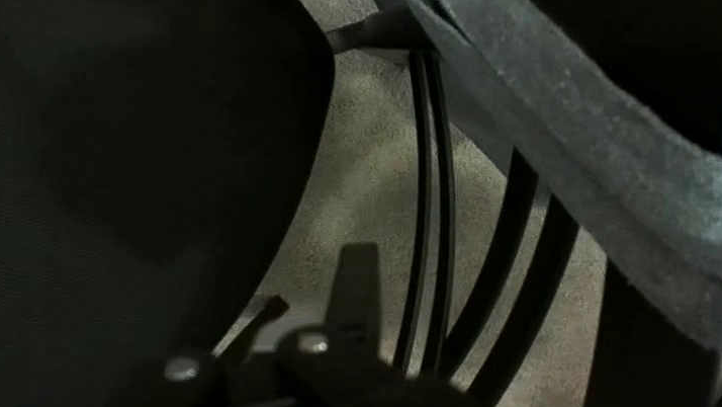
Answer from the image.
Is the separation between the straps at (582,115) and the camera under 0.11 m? No
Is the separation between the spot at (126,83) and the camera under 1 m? Yes
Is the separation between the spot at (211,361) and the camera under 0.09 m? No
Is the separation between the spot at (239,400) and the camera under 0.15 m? Yes
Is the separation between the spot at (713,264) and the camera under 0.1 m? No
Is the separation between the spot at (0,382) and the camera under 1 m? Yes
